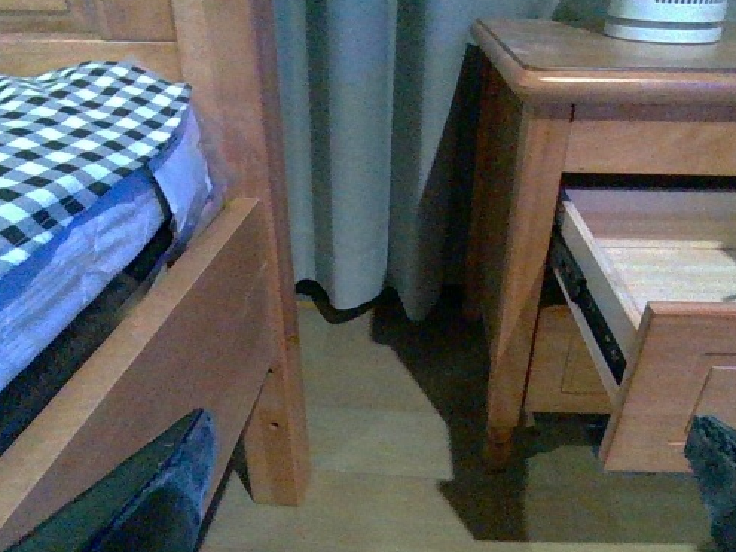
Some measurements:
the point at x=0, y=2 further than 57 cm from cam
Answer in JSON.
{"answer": false}
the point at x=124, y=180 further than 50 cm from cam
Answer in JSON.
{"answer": false}
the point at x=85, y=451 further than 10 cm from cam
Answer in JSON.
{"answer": true}
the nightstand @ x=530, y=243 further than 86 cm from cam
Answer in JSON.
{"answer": false}
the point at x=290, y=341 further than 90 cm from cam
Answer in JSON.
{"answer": false}
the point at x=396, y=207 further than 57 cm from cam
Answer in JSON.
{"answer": true}
